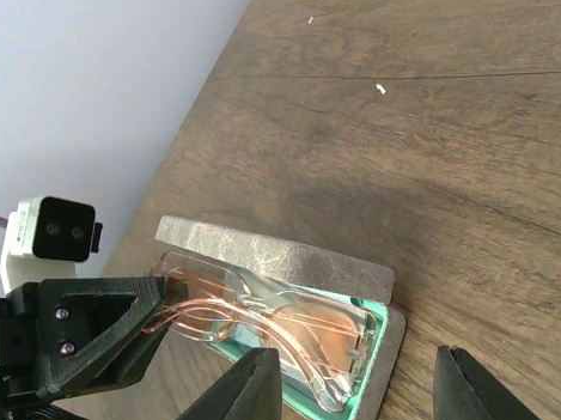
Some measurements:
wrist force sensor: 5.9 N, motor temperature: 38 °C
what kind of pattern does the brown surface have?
it has a wood grain pattern with dark lines running across it.
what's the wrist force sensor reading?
5.9 N
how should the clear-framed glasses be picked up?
grip them gently by the frame and avoid scratching the lenses.
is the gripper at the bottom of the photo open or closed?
it's open
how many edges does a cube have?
12 edges
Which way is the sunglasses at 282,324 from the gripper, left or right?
left
